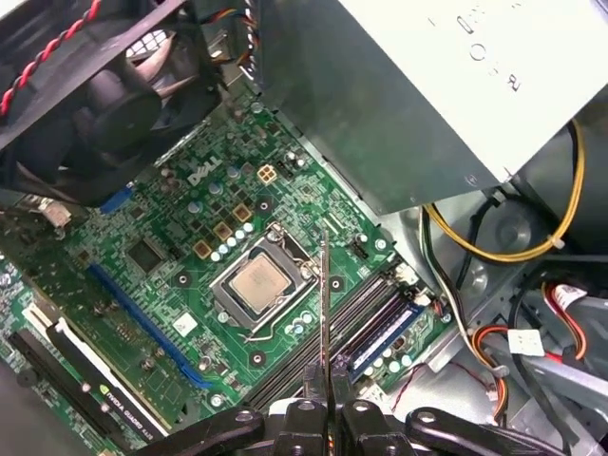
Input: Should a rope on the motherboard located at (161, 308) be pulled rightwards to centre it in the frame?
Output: Yes
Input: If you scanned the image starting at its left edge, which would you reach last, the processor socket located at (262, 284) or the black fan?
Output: The processor socket
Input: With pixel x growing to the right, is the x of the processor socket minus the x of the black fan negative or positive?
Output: Positive
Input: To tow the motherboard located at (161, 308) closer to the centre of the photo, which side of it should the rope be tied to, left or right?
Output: Right
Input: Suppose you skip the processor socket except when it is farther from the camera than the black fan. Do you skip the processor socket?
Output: No
